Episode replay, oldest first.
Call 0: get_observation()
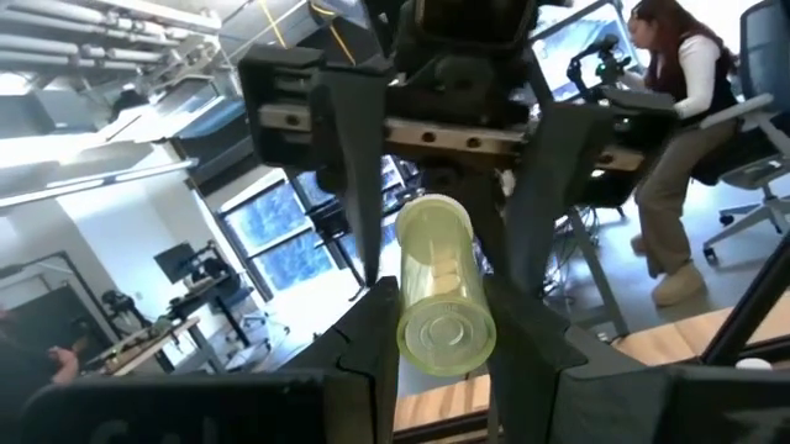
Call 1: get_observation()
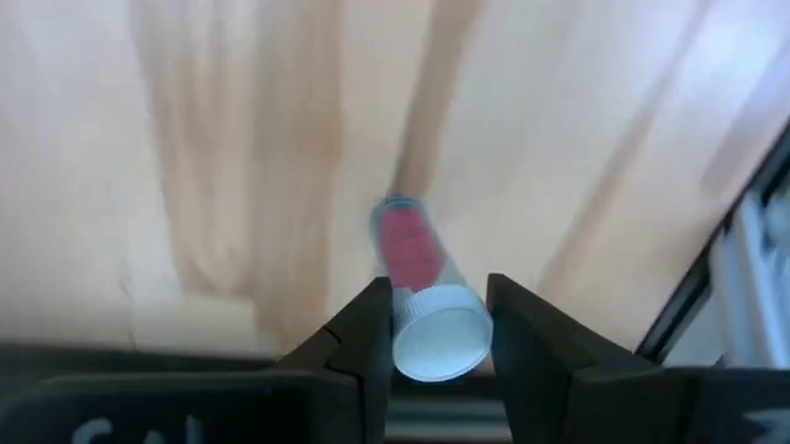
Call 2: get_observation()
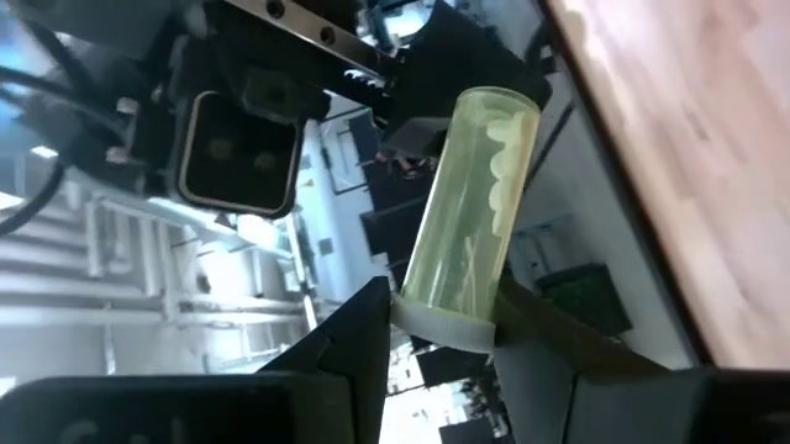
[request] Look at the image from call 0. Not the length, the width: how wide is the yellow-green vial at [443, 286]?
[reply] 0.020 m
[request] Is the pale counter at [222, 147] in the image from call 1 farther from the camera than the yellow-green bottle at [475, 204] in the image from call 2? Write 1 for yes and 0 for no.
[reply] 1
